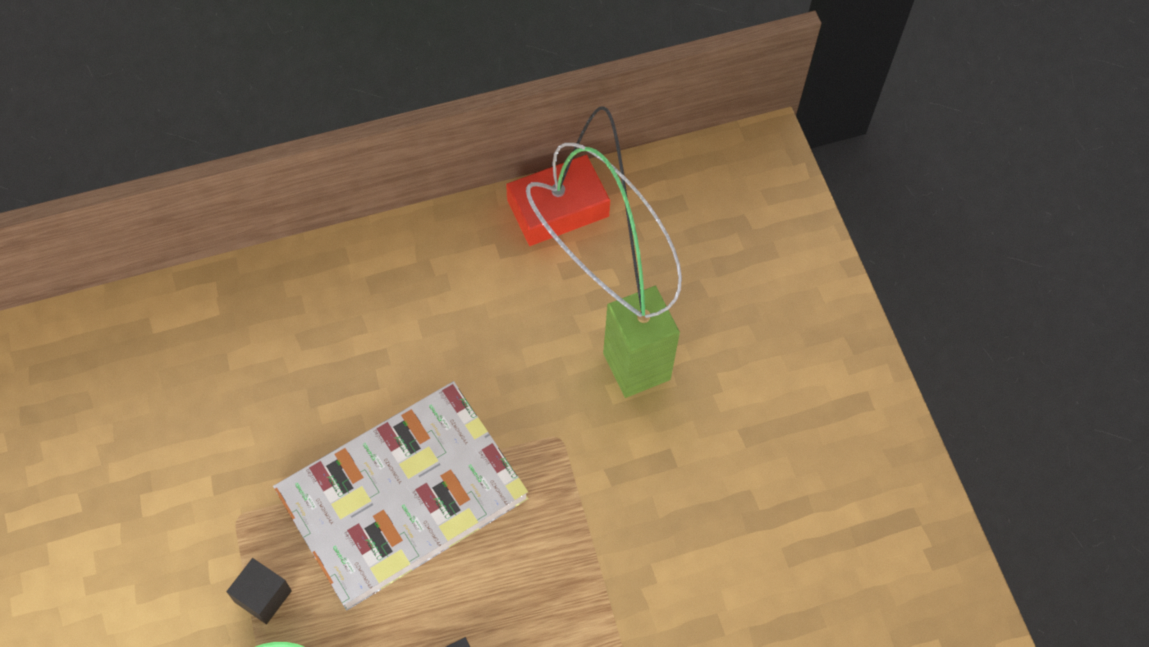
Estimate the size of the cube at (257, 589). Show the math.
Physical size ≈ 5.7 cm
Edges: (239, 575), (280, 606)
Size in the image = √((280 - 239)² + (606 - 575)²) = 51 px
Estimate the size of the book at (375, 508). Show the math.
Physical size ≈ 24.2 cm
Edges: (310, 548), (492, 438)
Size in the image = √((492 - 310)² + (548 - 438)²) = 213 px
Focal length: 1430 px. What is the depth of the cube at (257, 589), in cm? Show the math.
Distance = focal length × physical size / size in the image = 1430 × 5.7 / 51 = 159.8 cm
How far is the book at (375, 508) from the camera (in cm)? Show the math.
Distance = focal length × physical size / size in the image = 1430 × 24.2 / 213 = 162.5 cm
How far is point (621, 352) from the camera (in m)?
1.648
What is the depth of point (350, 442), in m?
1.667
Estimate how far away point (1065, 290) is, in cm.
281.4
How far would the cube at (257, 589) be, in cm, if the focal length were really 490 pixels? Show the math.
Distance = focal length × physical size / size in the image = 490 × 5.7 / 51 = 54.8 cm
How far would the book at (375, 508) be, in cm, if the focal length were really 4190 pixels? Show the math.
Distance = focal length × physical size / size in the image = 4190 × 24.2 / 213 = 476.0 cm
